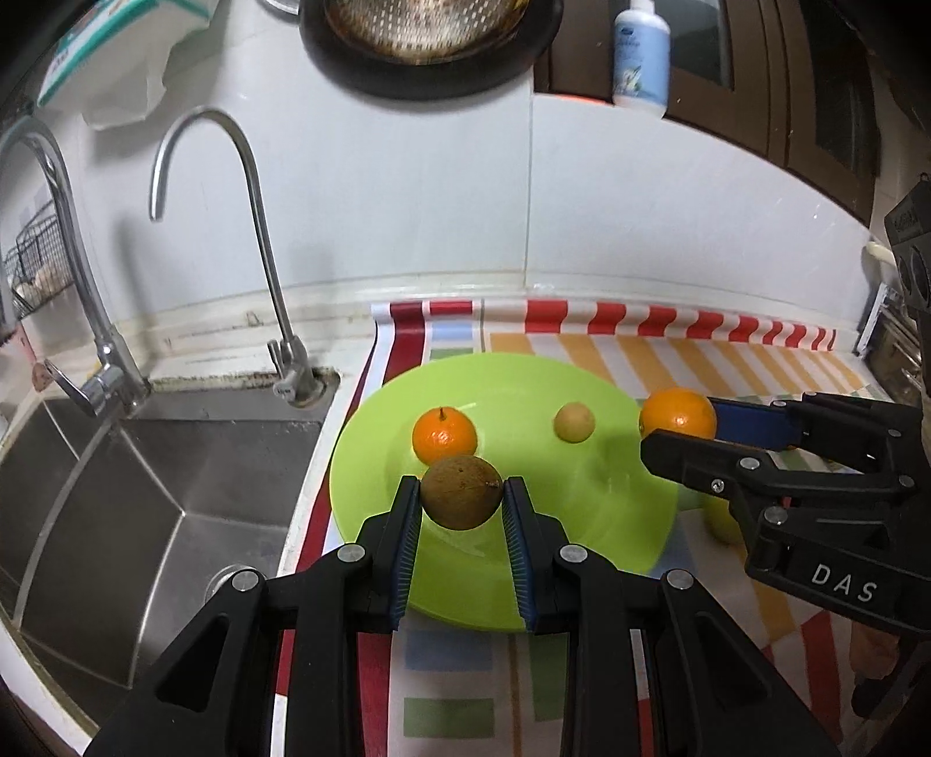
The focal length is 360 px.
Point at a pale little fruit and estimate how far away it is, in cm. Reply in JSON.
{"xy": [574, 424], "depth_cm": 23.1}
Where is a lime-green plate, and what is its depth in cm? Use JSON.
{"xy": [596, 484], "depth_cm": 21.4}
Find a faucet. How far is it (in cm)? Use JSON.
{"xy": [295, 385], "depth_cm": 28.5}
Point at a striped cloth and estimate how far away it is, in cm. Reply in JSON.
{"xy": [447, 689], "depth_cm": 12.4}
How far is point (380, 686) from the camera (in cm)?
12.4
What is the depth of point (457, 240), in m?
0.329
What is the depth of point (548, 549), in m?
0.082
